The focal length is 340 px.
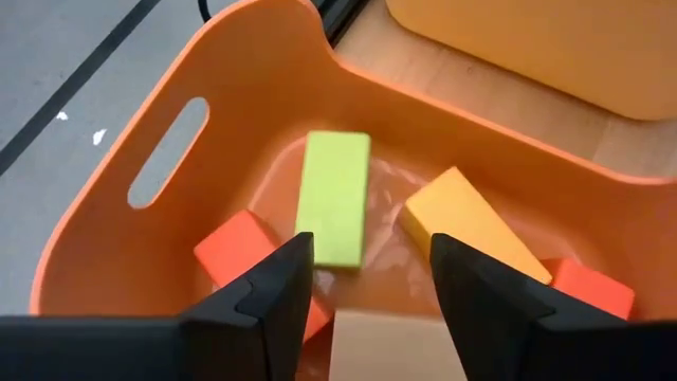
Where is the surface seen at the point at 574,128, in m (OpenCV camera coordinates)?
(0.129, -0.036, 0.187)

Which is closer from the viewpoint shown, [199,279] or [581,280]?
[581,280]

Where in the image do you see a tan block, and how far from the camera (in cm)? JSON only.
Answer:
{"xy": [376, 344], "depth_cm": 13.1}

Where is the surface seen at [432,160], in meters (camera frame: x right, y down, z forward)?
(0.045, -0.017, 0.170)

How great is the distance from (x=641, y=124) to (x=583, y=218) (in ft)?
0.269

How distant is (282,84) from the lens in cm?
15.7

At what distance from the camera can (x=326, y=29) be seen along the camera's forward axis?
19.6cm

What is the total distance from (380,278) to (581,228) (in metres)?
0.096

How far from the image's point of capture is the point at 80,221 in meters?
0.104

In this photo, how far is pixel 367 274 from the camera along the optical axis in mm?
169

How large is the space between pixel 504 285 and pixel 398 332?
73mm

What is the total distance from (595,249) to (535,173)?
5.2 cm

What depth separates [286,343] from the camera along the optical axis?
7.4 centimetres

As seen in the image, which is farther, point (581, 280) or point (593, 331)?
point (581, 280)

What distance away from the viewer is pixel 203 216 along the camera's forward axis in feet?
0.511

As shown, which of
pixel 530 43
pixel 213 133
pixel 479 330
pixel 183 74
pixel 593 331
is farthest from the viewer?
pixel 530 43

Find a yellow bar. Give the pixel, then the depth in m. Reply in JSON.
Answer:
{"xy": [471, 222], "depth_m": 0.143}

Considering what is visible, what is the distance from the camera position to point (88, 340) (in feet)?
0.115

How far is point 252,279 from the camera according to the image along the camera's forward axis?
0.244 feet

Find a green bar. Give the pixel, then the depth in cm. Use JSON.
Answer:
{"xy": [333, 197], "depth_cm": 14.8}
